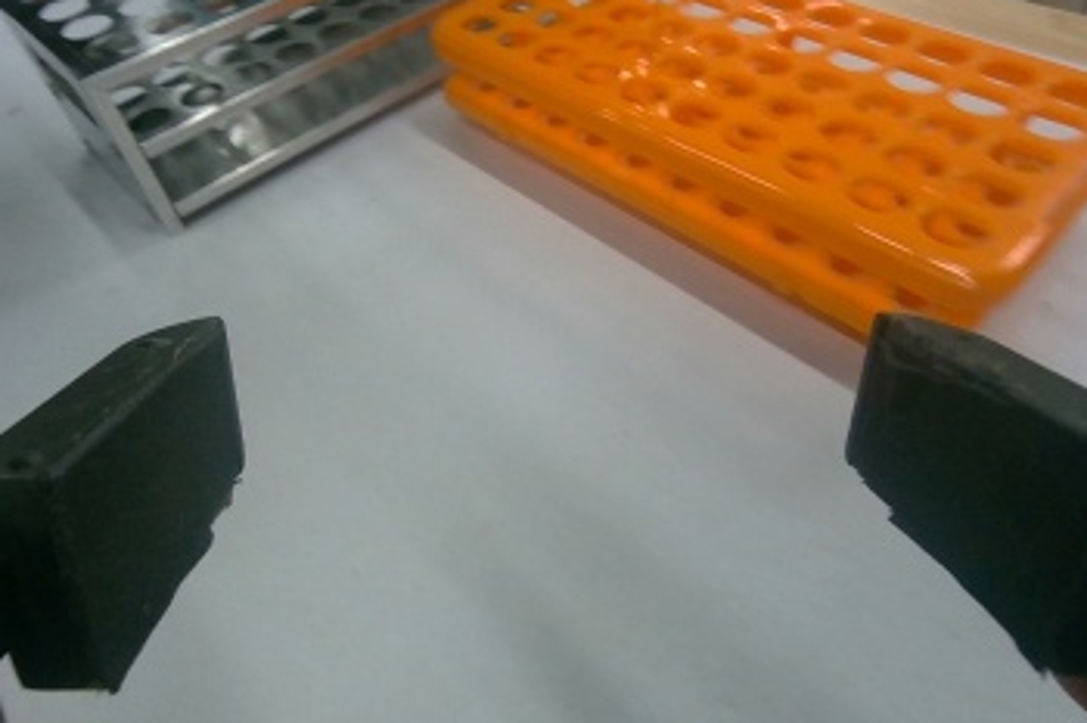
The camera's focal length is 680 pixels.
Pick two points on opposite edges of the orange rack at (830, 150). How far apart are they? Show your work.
Actual size ~ 23.4 cm
Edge pixels: (437, 48), (1063, 231)
Apparent size = sqrt((1063 - 437)**2 + (231 - 48)**2) = 652 px
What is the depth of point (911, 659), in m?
0.166
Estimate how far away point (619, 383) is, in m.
0.225
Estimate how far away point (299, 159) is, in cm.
32.0
